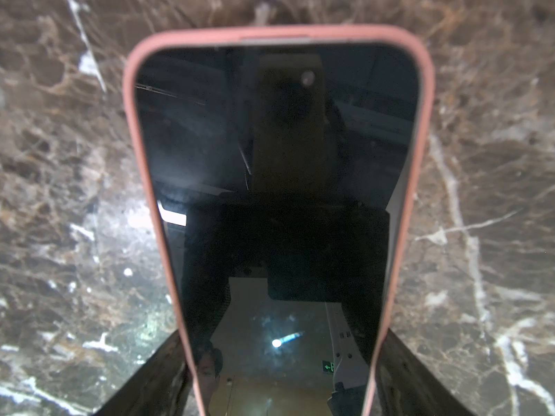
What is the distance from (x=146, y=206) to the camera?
0.079 metres

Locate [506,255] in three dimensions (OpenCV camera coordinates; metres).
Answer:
(0.083, 0.016, 0.083)

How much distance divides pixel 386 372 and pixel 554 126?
8.8cm

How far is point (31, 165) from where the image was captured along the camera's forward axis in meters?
0.075

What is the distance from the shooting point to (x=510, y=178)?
0.073 m

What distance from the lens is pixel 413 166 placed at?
0.224ft

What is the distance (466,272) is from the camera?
86 mm

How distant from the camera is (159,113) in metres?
0.067

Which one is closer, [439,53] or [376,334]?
[439,53]

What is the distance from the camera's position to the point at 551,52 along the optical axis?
0.197ft

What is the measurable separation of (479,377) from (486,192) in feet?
0.291

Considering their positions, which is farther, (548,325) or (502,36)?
(548,325)

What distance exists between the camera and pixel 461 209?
77 millimetres

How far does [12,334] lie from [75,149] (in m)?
0.090

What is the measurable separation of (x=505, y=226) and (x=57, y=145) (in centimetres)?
14.8

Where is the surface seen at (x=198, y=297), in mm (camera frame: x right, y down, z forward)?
(-27, 29, 81)

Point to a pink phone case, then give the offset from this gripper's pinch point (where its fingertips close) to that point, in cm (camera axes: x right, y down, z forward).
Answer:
(131,119), offset (-4.3, -7.4, -2.6)
